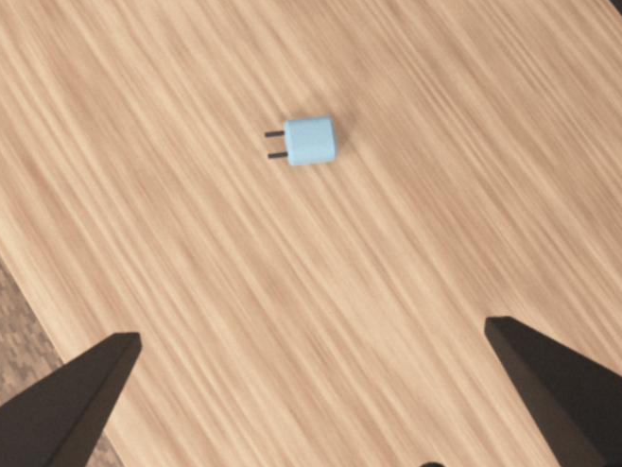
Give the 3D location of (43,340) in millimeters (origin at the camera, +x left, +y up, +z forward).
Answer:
(661, -266, 1155)

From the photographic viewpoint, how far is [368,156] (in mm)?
406

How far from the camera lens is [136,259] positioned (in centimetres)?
37.7

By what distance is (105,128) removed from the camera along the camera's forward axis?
0.40 meters

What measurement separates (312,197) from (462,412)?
216mm

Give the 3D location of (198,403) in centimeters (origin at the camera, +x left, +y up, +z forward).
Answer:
(8.7, -13.2, 36.0)

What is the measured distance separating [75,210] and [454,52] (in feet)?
1.19

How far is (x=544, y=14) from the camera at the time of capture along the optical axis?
1.458 feet

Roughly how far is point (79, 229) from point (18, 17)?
0.20 m

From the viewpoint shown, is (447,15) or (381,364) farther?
(447,15)

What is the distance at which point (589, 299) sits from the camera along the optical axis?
39.6 cm

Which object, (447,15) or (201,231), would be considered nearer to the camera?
(201,231)

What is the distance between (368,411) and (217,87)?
30.2 centimetres

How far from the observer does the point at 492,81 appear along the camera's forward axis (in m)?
0.43

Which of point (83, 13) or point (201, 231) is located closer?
point (201, 231)

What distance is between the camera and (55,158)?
1.272 ft

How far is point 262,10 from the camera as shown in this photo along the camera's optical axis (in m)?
0.42
